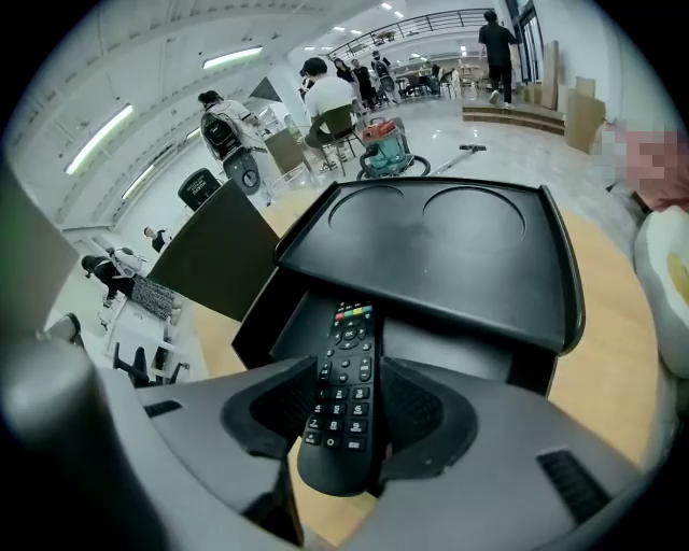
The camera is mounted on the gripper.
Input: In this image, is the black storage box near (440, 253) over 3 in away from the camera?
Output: yes
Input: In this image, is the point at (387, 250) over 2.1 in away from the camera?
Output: yes
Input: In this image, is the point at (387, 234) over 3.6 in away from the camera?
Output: yes
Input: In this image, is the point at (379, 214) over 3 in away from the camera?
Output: yes
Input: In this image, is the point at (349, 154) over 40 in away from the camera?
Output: yes
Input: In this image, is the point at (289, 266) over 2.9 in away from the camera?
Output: yes
